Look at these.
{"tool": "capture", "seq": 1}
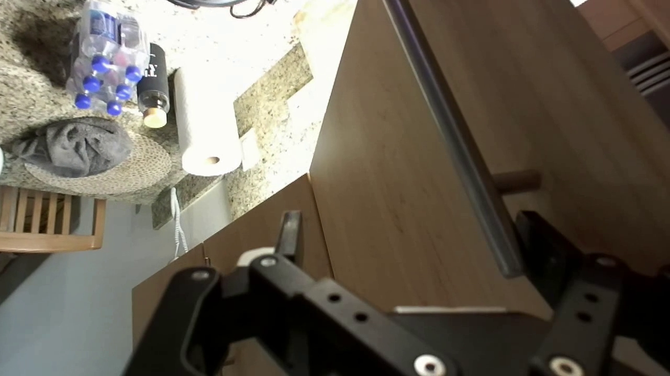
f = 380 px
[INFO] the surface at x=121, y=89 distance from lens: 34.4 inches.
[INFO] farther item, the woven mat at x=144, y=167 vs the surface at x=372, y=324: The woven mat at x=144, y=167.
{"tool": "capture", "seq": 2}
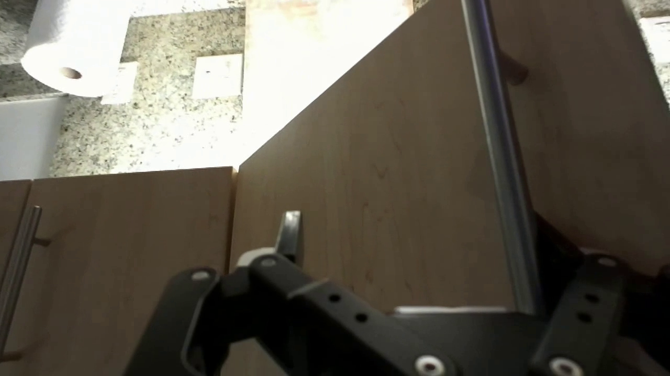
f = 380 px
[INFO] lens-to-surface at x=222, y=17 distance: 38.3 inches.
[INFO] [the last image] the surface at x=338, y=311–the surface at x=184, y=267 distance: 15.8 inches.
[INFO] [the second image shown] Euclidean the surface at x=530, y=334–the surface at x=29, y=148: 44.5 inches.
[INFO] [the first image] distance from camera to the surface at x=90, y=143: 39.6 inches.
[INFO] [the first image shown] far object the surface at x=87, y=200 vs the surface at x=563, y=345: The surface at x=87, y=200.
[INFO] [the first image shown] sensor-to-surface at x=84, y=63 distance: 32.4 inches.
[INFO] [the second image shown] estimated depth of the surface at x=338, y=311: 3.4 inches.
